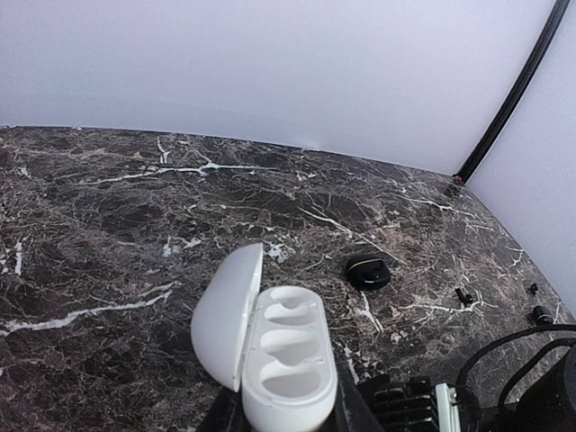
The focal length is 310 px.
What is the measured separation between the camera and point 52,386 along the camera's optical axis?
0.500 ft

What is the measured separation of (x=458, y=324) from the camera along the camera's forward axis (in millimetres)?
342

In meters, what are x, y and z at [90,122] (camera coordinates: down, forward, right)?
(-0.148, 0.406, -0.299)

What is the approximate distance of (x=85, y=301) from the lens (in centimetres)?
21.2

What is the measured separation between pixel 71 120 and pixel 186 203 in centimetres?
26.3

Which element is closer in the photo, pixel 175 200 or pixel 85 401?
pixel 85 401

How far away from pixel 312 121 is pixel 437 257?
33.1cm

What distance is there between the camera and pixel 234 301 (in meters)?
0.08

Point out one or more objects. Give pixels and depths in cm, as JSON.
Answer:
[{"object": "white charging case", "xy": [274, 346], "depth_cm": 7.7}, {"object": "small black case", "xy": [369, 271], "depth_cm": 32.9}]

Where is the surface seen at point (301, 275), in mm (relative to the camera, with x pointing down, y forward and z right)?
(62, 322, 21)

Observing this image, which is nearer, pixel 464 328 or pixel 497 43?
pixel 464 328

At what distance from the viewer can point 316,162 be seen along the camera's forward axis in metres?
0.53

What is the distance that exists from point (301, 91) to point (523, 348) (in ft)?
1.86

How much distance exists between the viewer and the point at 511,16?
0.50 metres

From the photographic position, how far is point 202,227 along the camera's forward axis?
32.4 cm

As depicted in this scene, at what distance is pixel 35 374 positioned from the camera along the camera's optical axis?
0.497 ft

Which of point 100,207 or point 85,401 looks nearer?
point 85,401

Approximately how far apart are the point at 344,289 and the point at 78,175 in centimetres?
33.5
